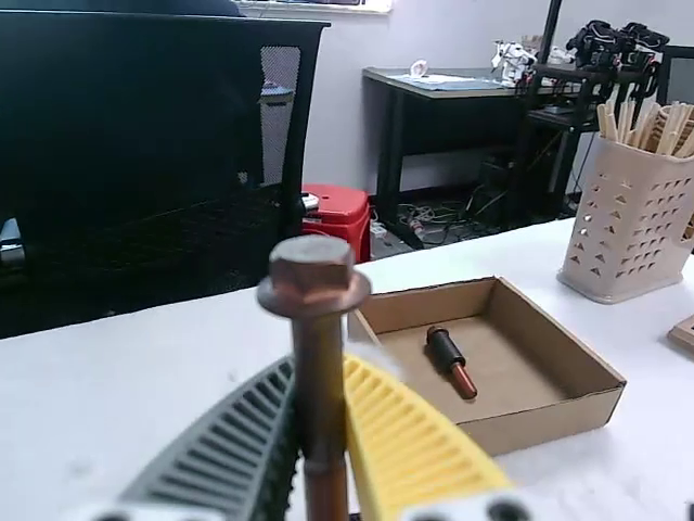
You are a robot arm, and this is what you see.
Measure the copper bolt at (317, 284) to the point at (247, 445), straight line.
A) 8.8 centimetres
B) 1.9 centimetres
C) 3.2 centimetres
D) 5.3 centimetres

C

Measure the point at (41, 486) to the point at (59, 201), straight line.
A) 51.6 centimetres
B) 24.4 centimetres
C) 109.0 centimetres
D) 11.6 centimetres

A

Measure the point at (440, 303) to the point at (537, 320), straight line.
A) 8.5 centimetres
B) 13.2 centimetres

A

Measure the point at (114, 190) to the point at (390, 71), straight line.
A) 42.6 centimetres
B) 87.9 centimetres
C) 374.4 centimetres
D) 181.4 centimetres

D

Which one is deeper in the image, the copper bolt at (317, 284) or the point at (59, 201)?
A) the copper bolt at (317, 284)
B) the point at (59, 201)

B

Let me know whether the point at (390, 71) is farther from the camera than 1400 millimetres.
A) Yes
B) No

A

